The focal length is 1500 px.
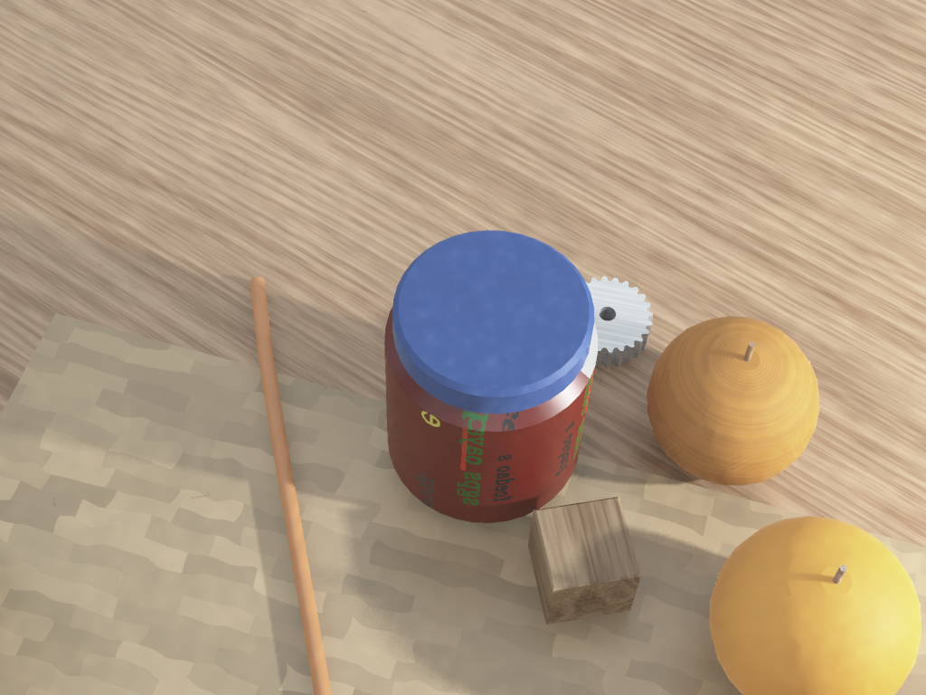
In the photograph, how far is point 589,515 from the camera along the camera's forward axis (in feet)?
1.822

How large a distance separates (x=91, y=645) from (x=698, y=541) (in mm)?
235

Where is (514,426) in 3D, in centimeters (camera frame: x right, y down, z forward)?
(1.8, 2.8, 52.2)

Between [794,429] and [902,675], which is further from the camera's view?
[794,429]

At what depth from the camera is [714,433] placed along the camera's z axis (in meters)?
0.558

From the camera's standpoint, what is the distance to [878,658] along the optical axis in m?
0.502

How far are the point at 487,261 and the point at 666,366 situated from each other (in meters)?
0.087

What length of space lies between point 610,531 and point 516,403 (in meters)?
0.072

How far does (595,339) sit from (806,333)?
0.140 m

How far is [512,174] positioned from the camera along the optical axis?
0.685 meters

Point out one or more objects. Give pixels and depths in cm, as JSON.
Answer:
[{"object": "gear", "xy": [619, 321], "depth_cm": 62.7}]

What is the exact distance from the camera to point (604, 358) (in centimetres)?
62.7

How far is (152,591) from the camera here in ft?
1.869

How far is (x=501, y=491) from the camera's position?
0.561 metres

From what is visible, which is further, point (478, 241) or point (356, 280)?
point (356, 280)

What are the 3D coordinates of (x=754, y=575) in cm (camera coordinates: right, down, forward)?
(10.0, 7.8, 51.6)

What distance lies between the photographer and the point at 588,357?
536mm

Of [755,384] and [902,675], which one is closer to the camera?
[902,675]
